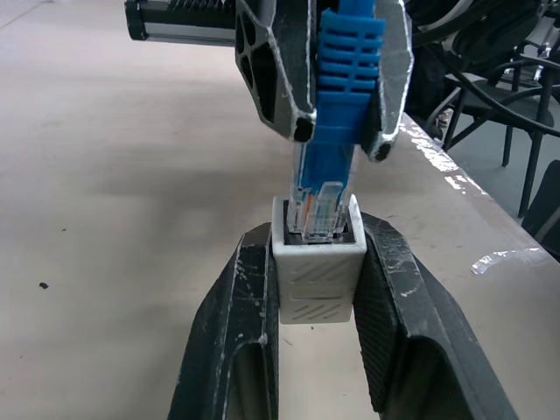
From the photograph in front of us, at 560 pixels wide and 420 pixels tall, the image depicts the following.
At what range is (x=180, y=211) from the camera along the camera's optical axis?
0.159 m

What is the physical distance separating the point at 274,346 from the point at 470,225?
0.517ft

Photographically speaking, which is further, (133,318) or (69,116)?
(69,116)

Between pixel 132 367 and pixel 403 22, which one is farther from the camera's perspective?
pixel 132 367

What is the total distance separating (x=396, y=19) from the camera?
72 millimetres

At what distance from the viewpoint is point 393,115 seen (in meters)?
0.062

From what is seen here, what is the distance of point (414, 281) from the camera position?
0.216 feet

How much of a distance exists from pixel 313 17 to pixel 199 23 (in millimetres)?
75

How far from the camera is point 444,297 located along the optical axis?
64mm

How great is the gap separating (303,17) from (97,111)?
196 millimetres

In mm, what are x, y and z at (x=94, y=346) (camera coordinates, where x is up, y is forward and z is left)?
(-42, 105, 57)

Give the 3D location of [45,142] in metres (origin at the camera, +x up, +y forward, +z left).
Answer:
(0.038, 0.186, 0.128)

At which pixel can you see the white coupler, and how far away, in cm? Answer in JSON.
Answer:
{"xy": [318, 272], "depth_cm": 7.9}

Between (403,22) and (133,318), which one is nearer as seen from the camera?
(403,22)

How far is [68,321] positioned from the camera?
111 millimetres

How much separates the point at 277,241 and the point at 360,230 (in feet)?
0.062

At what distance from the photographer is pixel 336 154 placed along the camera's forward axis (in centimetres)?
6.7

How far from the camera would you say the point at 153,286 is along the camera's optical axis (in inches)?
4.95
